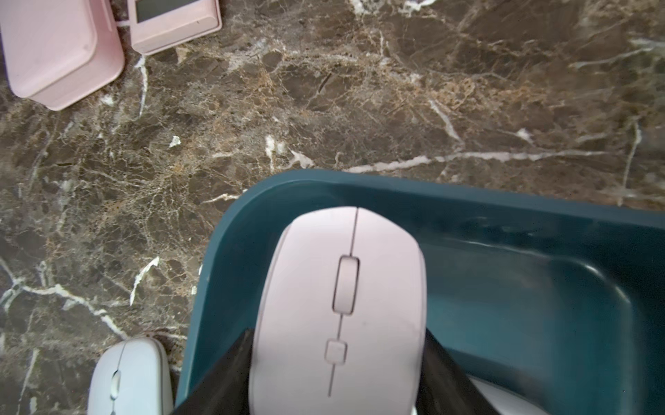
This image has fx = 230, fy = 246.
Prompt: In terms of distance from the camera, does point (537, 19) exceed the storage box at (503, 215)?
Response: Yes

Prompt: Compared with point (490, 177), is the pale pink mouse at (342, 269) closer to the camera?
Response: Yes

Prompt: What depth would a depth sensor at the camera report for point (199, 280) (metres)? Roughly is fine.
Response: 0.11 meters, roughly.

